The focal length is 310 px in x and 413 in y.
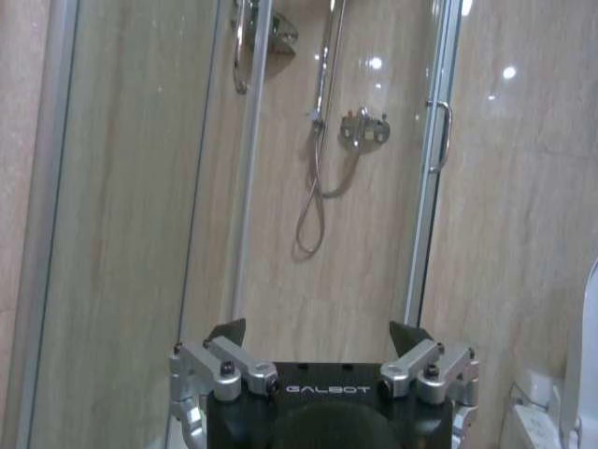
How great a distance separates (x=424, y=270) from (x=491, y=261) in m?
0.48

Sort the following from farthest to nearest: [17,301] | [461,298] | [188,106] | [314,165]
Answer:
1. [314,165]
2. [461,298]
3. [188,106]
4. [17,301]

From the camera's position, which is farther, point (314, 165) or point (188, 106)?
point (314, 165)

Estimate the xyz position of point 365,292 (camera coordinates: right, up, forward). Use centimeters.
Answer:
(25.6, -20.9, 129.4)

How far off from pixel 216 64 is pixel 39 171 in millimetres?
722

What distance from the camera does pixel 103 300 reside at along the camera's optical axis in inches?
32.57

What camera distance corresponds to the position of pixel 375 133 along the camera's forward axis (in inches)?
51.67

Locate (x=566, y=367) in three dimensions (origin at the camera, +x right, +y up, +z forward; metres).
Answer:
(0.755, -0.306, 0.884)

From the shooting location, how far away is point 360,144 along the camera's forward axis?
52.55 inches

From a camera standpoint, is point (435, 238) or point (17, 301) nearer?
point (17, 301)

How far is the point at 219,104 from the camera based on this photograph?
128.2 cm

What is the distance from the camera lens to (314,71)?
139.8 centimetres

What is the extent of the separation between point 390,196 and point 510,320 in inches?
22.66

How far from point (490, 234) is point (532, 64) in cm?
51.9

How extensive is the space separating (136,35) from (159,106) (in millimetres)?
166

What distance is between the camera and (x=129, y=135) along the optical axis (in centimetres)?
84.6

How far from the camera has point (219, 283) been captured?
1409 millimetres

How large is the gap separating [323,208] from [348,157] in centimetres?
19.7

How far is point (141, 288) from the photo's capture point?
0.97 metres

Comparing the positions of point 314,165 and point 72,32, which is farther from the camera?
point 314,165

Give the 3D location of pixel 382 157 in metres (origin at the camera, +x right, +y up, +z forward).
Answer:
(0.331, 0.222, 1.310)

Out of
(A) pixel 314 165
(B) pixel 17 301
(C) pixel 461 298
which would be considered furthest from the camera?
(A) pixel 314 165

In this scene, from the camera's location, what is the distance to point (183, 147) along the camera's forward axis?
1.09m
